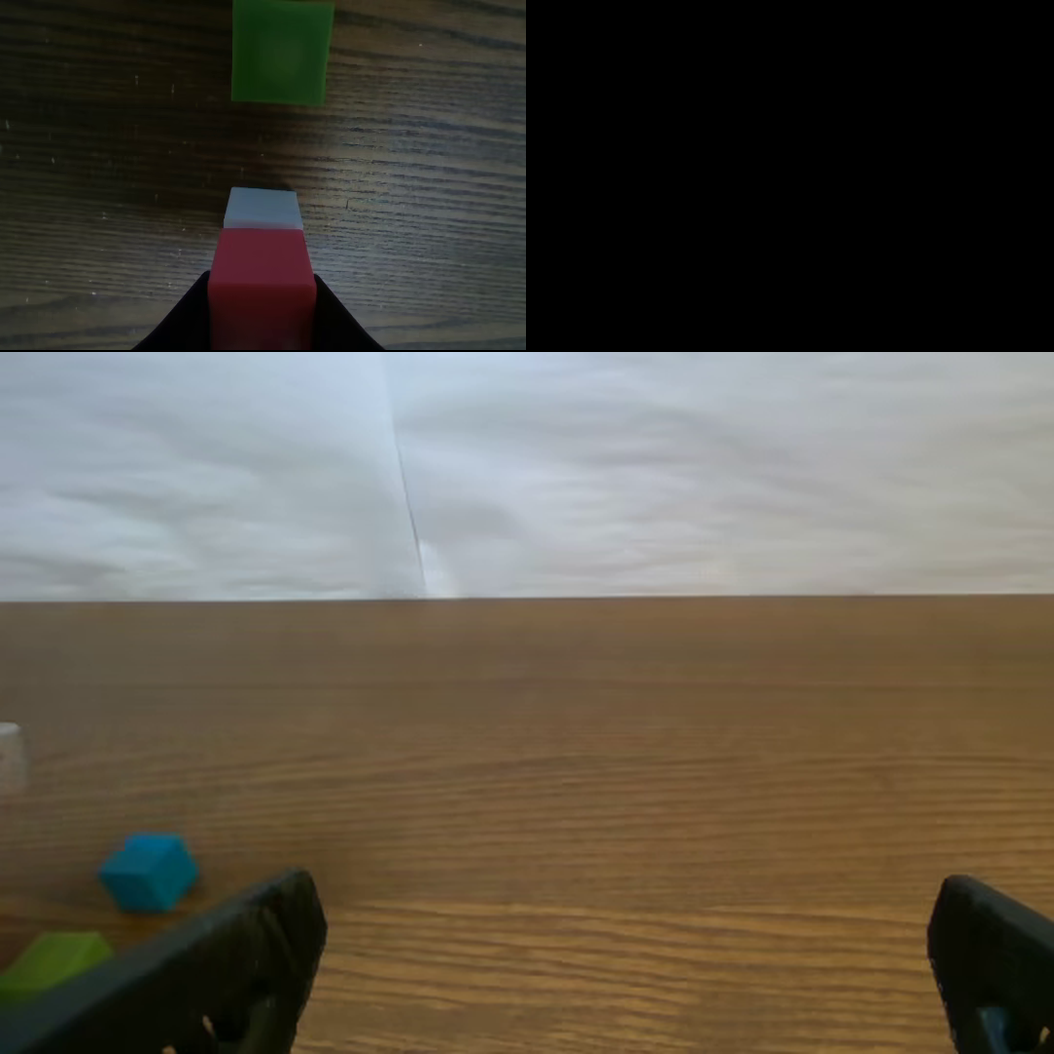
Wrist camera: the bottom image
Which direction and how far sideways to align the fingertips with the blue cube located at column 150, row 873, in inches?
left 9.2 in
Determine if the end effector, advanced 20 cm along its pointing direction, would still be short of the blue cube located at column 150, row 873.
no
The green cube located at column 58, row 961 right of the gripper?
no
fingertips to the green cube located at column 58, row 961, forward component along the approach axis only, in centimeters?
10.5 cm
